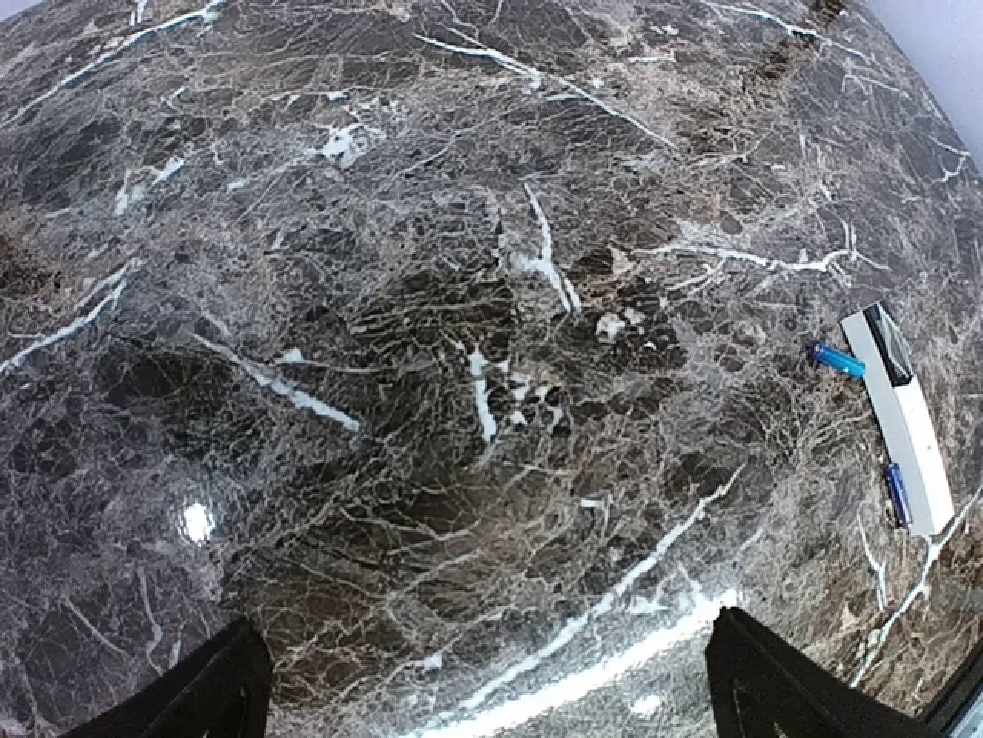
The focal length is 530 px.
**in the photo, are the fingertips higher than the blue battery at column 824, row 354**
no

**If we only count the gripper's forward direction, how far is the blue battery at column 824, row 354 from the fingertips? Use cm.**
around 18.1 cm

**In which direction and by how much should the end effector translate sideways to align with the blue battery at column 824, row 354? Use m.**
0.196 m right

